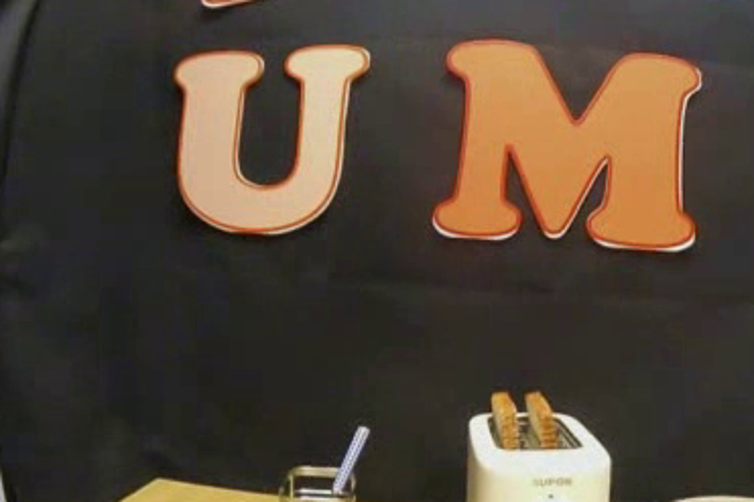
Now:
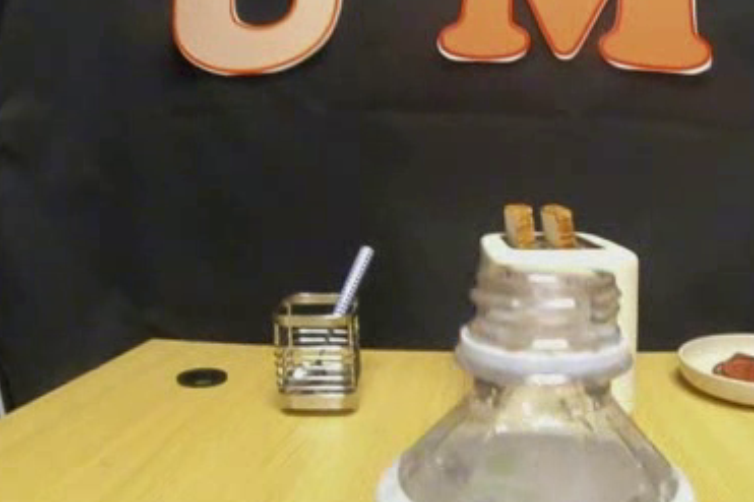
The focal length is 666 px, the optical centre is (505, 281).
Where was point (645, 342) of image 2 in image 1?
[619, 499]
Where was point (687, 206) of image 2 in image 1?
[665, 377]
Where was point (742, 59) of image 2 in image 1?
[724, 233]
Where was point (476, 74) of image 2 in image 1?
[469, 250]
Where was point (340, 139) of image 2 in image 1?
[337, 303]
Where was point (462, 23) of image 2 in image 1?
[457, 198]
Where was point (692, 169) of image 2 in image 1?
[669, 340]
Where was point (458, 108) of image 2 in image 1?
[451, 283]
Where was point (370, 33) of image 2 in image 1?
[369, 202]
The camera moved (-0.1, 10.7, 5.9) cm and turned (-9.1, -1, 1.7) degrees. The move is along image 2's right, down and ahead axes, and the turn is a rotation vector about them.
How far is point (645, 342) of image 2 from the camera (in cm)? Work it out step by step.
Match in image 1: (619, 499)
Lens distortion: too large to triangulate
Estimated depth: about 84.2 cm
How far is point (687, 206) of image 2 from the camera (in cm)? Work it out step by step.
Match in image 1: (665, 377)
Lens distortion: too large to triangulate
Estimated depth: about 81.8 cm
